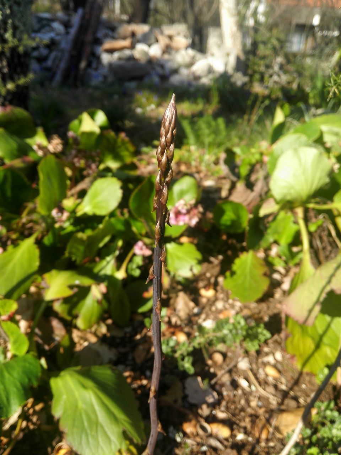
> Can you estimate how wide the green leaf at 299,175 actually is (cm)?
10.2 centimeters.
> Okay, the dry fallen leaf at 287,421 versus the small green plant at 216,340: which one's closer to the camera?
The dry fallen leaf.
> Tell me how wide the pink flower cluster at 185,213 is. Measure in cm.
5.3 centimeters.
